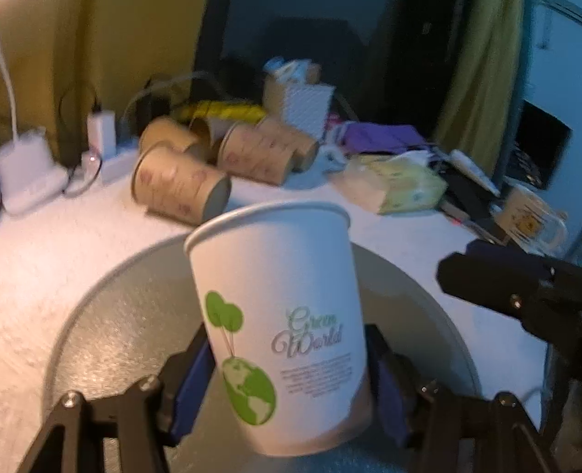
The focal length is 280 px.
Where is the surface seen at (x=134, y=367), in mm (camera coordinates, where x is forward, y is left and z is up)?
(140, 96, -78)

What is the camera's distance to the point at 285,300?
8.3 centimetres

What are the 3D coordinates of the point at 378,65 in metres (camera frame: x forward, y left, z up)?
(0.879, -0.323, 0.643)

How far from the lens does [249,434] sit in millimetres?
82

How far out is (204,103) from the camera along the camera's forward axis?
16.33 inches

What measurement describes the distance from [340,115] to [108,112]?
43.6 centimetres

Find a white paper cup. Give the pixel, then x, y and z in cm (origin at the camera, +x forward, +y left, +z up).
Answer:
(280,329), at (8.1, 0.3, -2.8)

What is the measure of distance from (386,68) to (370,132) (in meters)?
0.646

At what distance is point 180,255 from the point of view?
0.227 m

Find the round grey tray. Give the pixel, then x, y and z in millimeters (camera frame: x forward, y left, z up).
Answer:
(114, 329), at (156, 120, -61)

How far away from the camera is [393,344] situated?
187mm

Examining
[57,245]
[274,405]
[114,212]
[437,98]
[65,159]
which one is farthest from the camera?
[437,98]

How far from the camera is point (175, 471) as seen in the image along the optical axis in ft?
0.316

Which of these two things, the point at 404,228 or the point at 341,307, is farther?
the point at 404,228

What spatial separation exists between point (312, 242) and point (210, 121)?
324 millimetres

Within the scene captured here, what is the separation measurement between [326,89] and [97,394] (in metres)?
0.515

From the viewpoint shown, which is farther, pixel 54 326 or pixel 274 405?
pixel 54 326

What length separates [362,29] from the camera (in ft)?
2.340

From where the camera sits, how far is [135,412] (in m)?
0.056
